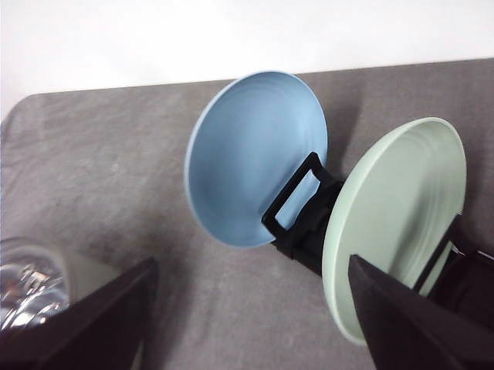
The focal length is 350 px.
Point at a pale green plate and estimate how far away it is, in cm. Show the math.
Position in the image: (402, 196)
Opposite edges: (329, 307), (450, 125)
Apparent size = √((450 - 329)² + (307 - 125)²) = 219 px
Real size ≈ 18.5 cm
Distance from the camera = focal length · real size / apparent size = 350 · 18.5 / 219 = 29.6 cm
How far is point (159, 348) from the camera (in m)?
0.44
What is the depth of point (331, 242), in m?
0.25
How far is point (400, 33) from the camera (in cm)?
49.7
